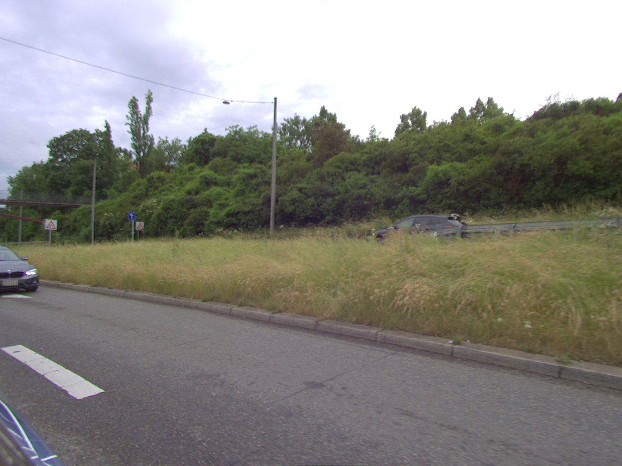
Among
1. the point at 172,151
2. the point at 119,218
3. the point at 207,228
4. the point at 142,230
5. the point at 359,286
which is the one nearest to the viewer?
the point at 359,286

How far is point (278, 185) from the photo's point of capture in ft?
126

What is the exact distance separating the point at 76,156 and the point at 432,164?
76042mm

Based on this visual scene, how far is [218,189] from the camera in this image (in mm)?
43458

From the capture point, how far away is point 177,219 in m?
42.2

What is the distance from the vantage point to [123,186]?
64.7 metres

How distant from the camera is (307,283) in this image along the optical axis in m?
7.56

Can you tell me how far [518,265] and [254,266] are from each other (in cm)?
570

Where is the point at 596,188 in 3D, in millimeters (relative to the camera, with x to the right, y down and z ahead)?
(14295, -2155, 18866)

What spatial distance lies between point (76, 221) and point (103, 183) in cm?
1644

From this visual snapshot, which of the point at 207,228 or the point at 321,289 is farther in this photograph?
the point at 207,228

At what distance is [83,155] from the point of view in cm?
7713

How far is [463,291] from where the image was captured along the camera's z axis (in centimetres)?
575

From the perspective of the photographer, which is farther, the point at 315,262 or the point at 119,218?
the point at 119,218

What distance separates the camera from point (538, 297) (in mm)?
4742

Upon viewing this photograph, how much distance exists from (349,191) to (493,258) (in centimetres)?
2259

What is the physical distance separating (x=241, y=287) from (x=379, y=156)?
24.5 metres

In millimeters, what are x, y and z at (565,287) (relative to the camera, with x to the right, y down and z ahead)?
(3426, 715, 5097)

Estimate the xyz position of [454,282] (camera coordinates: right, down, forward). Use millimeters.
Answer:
(2204, 736, 5892)

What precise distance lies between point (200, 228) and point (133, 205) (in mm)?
19763

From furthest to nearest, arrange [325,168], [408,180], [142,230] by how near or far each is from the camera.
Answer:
[142,230]
[325,168]
[408,180]

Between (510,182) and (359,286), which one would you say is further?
(510,182)

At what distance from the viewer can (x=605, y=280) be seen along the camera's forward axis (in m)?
5.21
